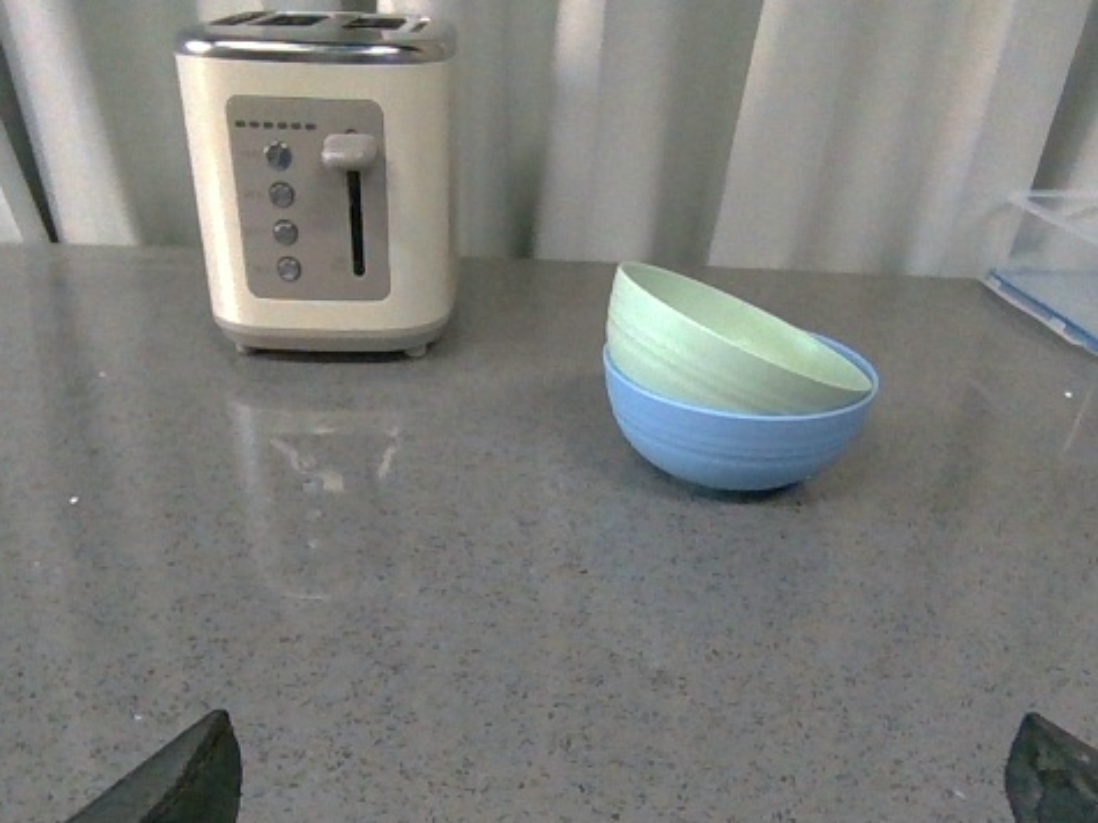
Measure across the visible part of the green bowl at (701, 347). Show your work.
Actual size ~ 12.0 cm
Opposite edges: (608, 314), (858, 397)
Size in pixels = sqrt((858 - 608)**2 + (397 - 314)**2) = 263 px
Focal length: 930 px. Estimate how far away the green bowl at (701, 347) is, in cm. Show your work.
Distance from the camera = focal length * actual size / size in pixels = 930 * 12.0 / 263 = 42.4 cm
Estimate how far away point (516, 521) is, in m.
0.43
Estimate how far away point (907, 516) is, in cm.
44.4
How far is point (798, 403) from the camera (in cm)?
41.1
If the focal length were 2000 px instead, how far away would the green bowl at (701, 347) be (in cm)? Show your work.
Distance from the camera = focal length * actual size / size in pixels = 2000 * 12.0 / 263 = 91.3 cm
